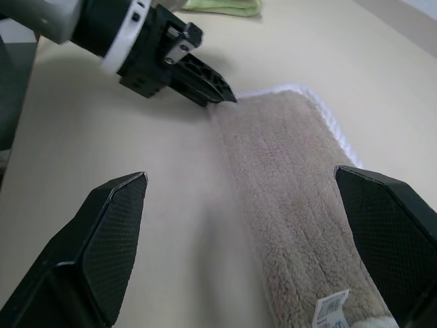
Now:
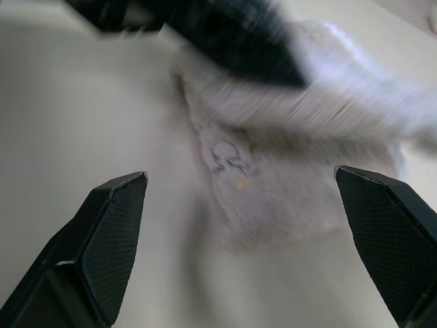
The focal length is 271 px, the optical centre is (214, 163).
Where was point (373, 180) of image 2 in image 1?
on the gripper
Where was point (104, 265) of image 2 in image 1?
on the gripper
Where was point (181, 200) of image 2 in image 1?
[225, 246]
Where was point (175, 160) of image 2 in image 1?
[221, 203]
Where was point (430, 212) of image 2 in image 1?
on the gripper
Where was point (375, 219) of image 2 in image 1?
on the gripper
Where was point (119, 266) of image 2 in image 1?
on the gripper
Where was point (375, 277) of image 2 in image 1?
on the gripper
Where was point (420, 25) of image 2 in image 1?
out of view
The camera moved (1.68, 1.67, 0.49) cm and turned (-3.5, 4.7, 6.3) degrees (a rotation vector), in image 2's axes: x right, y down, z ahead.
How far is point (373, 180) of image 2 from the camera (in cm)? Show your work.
Match in image 1: it moves with the camera, so can't triangulate
Depth by eye ≈ 8.0 cm
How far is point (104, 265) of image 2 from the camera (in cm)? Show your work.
Match in image 1: it moves with the camera, so can't triangulate
Depth by eye ≈ 6.5 cm
